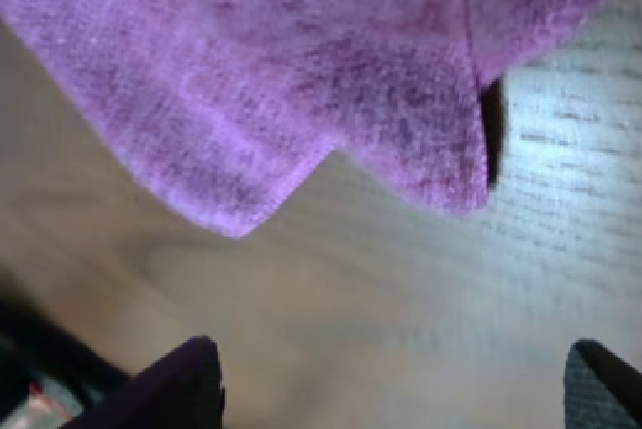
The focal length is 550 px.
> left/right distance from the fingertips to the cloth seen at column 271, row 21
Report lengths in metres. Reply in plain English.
The side-to-side move that centers the gripper on the cloth seen at column 271, row 21 is 0.026 metres left.
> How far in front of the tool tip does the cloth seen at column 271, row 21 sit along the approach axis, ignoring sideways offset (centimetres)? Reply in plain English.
In the pointing direction, the distance still to close between the jaws and the cloth seen at column 271, row 21 is 5.0 centimetres.
